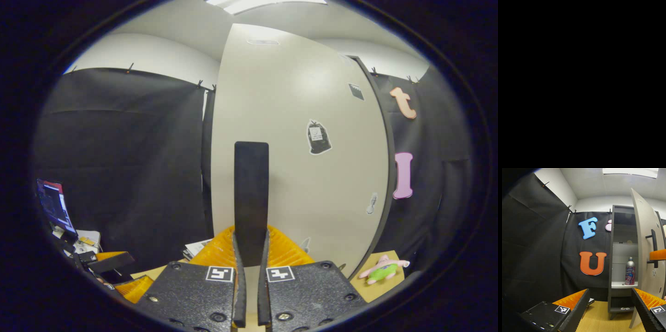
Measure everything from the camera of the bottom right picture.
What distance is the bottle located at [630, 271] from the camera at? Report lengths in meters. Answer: Close to 0.436 m.
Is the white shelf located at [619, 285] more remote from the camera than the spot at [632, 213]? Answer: Nope
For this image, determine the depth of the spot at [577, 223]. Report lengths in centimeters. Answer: I'd estimate 121.0 cm.
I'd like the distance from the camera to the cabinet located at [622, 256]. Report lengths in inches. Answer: About 27.1 in.
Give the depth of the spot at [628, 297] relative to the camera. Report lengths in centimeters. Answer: 54.9 cm from the camera.
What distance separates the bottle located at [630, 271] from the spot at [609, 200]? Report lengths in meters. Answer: Close to 2.126 m.
